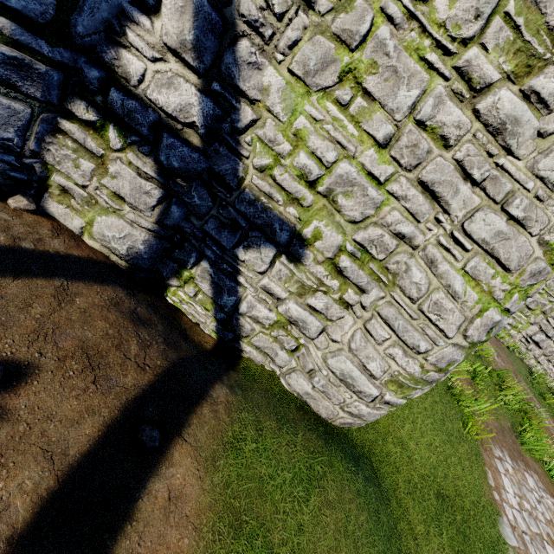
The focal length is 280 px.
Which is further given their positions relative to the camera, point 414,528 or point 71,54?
point 414,528

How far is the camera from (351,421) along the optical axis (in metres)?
4.10

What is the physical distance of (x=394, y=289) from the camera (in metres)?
3.33

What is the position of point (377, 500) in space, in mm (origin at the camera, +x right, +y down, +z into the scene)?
(1295, 2873, 3557)

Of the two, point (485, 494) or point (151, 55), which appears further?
point (485, 494)

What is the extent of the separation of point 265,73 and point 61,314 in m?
3.07

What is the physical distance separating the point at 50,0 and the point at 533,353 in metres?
18.6

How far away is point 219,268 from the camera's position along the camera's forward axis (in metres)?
3.69

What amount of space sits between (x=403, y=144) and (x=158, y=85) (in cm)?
258

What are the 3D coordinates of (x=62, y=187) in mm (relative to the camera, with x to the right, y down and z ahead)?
(-2557, -1069, 3307)

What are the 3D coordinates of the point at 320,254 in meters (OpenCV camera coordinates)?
(0.53, -0.28, 3.39)

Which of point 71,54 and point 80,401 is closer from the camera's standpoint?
point 80,401

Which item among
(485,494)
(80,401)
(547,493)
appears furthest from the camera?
(547,493)

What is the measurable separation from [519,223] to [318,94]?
2413mm

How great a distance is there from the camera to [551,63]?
252 cm

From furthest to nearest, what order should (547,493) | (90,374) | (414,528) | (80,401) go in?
(547,493) → (414,528) → (90,374) → (80,401)

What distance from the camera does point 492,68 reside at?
2.56 m

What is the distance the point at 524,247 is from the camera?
2822mm

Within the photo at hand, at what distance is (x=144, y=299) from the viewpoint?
367 centimetres

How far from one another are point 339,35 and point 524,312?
14.8m

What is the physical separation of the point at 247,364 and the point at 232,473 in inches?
69.1

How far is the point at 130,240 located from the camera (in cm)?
353

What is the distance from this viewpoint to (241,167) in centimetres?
314
